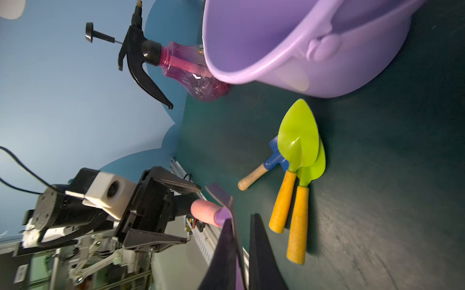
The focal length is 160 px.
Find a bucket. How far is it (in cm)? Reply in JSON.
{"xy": [315, 47], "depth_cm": 10.0}
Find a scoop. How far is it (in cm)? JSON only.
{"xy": [298, 133], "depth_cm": 26.7}
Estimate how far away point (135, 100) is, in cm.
66.4
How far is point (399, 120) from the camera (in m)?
0.189
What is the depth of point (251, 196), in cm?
36.0
